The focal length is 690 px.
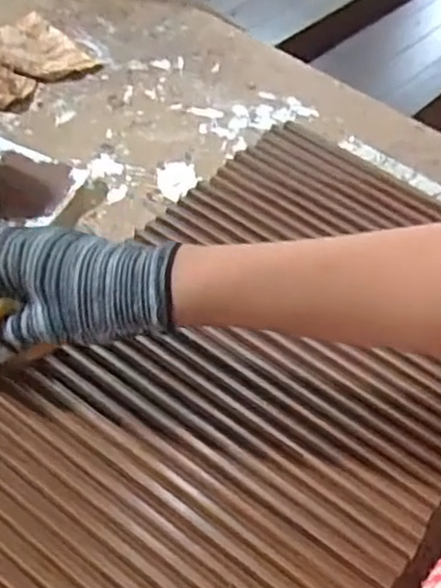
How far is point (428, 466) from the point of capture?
0.454 m

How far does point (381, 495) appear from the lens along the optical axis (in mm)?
435

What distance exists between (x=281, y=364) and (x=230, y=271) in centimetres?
12.2

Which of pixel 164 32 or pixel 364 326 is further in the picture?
pixel 164 32

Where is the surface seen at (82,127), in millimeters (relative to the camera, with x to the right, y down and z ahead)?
(-158, -190, 801)

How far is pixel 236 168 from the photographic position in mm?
625

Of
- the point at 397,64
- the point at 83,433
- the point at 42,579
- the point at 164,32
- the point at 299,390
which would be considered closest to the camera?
the point at 42,579

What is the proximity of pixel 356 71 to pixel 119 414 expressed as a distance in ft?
5.465

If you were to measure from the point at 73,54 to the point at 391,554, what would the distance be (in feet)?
2.326

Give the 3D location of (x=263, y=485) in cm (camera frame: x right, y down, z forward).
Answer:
(2.7, 12.0, 42.9)

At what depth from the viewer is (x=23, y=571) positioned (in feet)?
1.228

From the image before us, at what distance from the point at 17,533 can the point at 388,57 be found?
72.30 inches

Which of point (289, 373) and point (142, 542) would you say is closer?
point (142, 542)

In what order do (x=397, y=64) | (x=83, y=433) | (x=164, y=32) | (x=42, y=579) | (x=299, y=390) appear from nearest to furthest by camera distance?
(x=42, y=579)
(x=83, y=433)
(x=299, y=390)
(x=164, y=32)
(x=397, y=64)

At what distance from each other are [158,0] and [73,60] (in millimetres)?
177

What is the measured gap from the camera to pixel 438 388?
0.497 m

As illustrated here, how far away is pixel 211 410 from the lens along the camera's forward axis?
18.13 inches

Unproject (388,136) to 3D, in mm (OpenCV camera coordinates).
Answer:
(201, -189, 868)

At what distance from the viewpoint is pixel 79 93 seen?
0.836 metres

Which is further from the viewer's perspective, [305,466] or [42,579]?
[305,466]

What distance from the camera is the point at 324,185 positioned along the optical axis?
628mm

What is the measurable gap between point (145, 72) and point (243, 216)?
0.371 metres

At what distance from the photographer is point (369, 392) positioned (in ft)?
1.598
